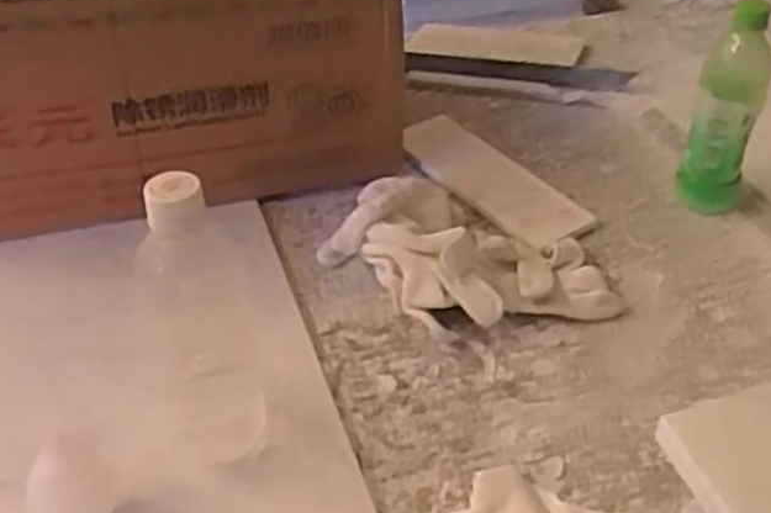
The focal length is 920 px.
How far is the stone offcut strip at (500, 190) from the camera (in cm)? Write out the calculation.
Edges: (408, 126), (574, 237)
True size ≈ 20.3 cm
Size in the image = √((574 - 408)² + (237 - 126)²) = 200 px
Distance = focal length · true size / size in the image = 920 · 20.3 / 200 = 93.4 cm
